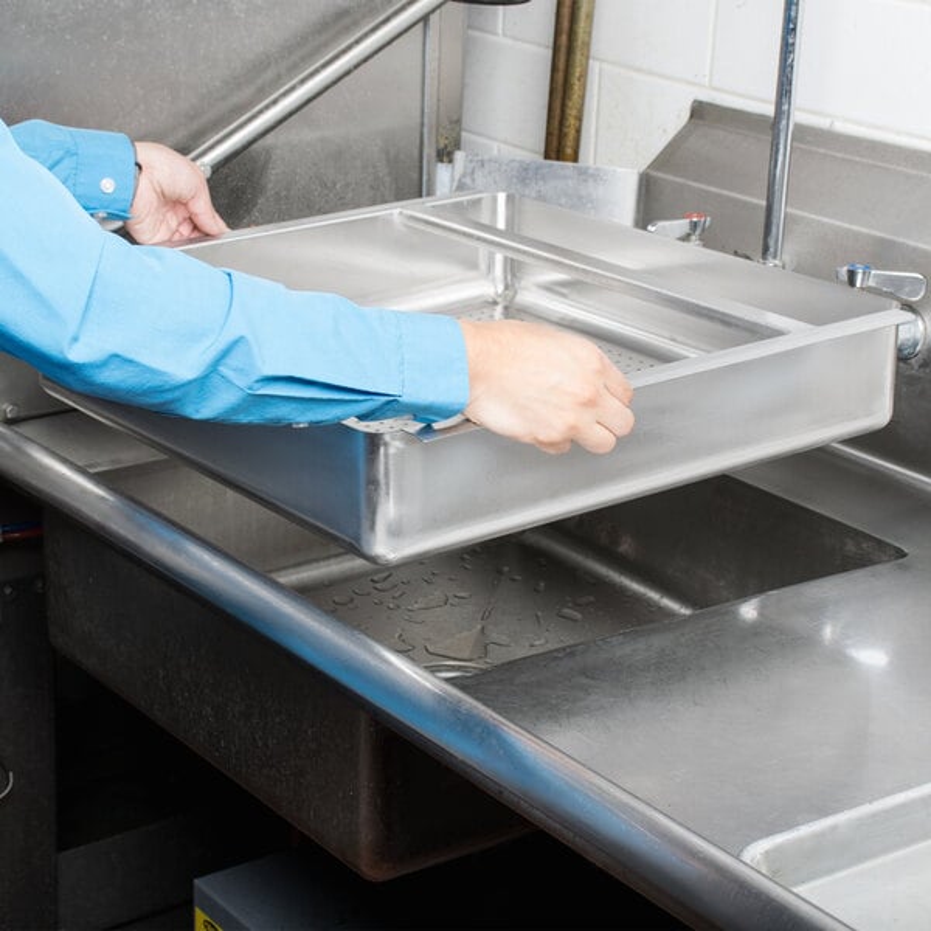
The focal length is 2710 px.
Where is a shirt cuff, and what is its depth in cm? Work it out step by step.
Location: (433, 366)
Edges: (427, 314), (441, 419)
Size in pixels = √((441 - 427)² + (419 - 314)²) = 106 px
Physical size ≈ 8.0 cm
Distance from the camera = focal length · physical size / size in pixels = 2710 · 8.0 / 106 = 204.5 cm
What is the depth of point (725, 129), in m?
2.74
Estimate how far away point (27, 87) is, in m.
2.65
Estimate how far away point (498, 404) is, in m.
2.04
